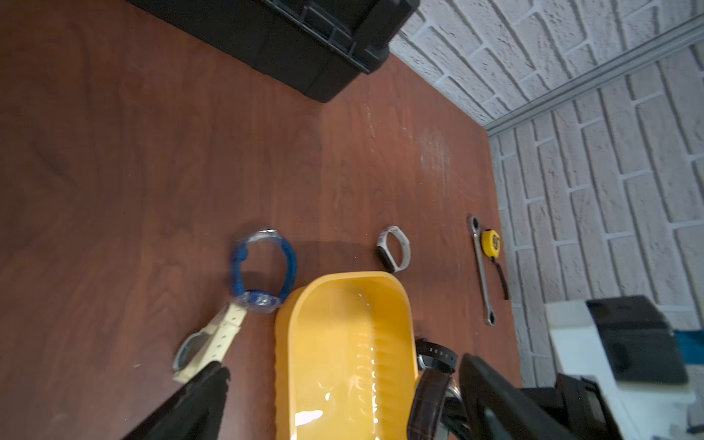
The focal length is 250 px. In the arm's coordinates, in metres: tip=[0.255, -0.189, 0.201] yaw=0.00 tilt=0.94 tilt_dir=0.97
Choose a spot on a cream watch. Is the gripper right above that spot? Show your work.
Cream watch: at (217, 334)
Going straight down, the gripper lands at: (240, 327)
Error right in the image ≈ -0.016 m
Error up in the image ≈ -0.005 m
Image right, in the arm's axes = (cos(yaw), sin(yaw)) = (cos(0.00), sin(0.00)) = (1.000, 0.000)
Image up, in the arm's axes = (-sin(yaw), cos(yaw)) = (0.000, 1.000)
Move = error right * image right + error up * image up = -0.016 * (1.000, 0.000) + (-0.005) * (0.000, 1.000) = (-0.016, -0.005) m
New position = tip + move = (0.255, -0.189) + (-0.016, -0.005) = (0.239, -0.194) m
Length of the move = sqrt((-0.016)^2 + (-0.005)^2) = 0.017 m
Lined up (within 0.02 m)? 0.017 < 0.02, so yes
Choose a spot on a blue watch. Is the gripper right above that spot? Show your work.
Blue watch: at (260, 300)
Going straight down, the gripper lands at: (240, 327)
Error right in the image ≈ 0.019 m
Error up in the image ≈ 0.020 m
Image right, in the arm's axes = (cos(yaw), sin(yaw)) = (cos(0.00), sin(0.00)) = (1.000, 0.000)
Image up, in the arm's axes = (-sin(yaw), cos(yaw)) = (0.000, 1.000)
Move = error right * image right + error up * image up = 0.019 * (1.000, 0.000) + 0.020 * (0.000, 1.000) = (0.019, 0.020) m
New position = tip + move = (0.255, -0.189) + (0.019, 0.020) = (0.274, -0.169) m
Length of the move = sqrt(0.019^2 + 0.020^2) = 0.028 m
Lined up (within 0.02 m)? 0.028 >= 0.02, so no
